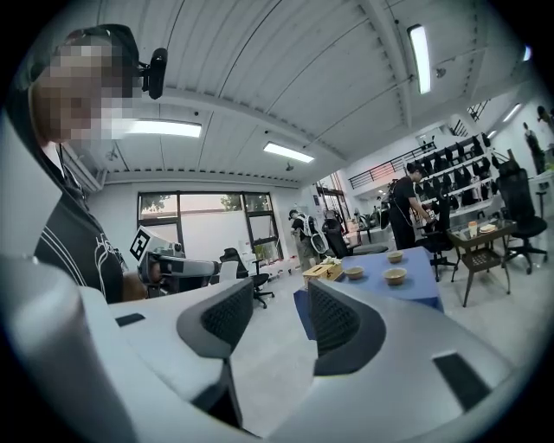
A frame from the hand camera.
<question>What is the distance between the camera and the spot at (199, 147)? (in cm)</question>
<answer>201.8 centimeters</answer>
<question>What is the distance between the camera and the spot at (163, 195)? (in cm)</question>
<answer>249.8 centimeters</answer>
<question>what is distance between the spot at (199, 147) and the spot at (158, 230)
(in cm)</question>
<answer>203.6 centimeters</answer>
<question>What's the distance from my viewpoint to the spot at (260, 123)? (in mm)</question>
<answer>1723 millimeters</answer>
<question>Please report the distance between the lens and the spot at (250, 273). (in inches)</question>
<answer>103.8 inches</answer>
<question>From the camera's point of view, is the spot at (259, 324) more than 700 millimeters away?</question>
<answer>yes</answer>
